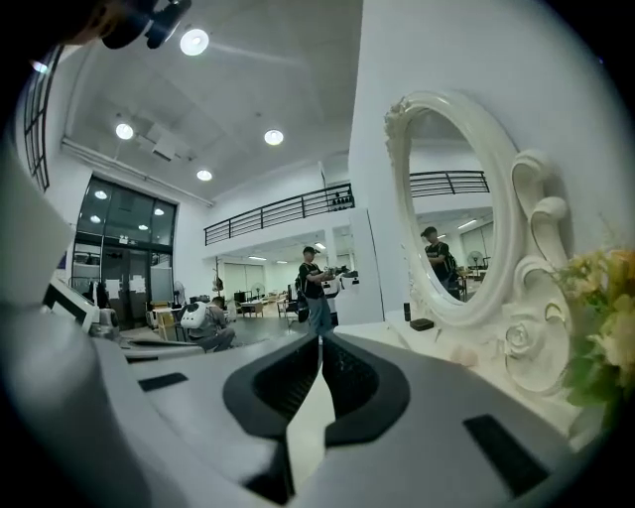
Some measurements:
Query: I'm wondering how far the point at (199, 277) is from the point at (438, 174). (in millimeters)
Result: Approximately 8678 millimeters.
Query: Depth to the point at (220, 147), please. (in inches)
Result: The depth is 138.9 inches.
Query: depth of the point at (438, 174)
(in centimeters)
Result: The camera is 343.7 centimeters from the point at (438, 174).
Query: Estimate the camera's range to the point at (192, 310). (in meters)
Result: The depth is 1.532 meters.
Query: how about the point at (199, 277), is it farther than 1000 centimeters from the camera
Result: No.
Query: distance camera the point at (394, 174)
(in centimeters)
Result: About 54.5 centimeters.
